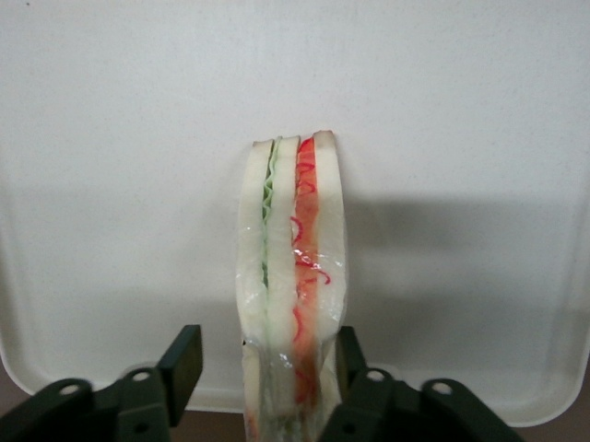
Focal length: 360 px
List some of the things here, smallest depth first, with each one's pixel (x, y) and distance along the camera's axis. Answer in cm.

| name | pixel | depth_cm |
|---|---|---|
| wrapped sandwich | [291, 273] | 15.4 |
| white plastic tray | [127, 129] | 20.8 |

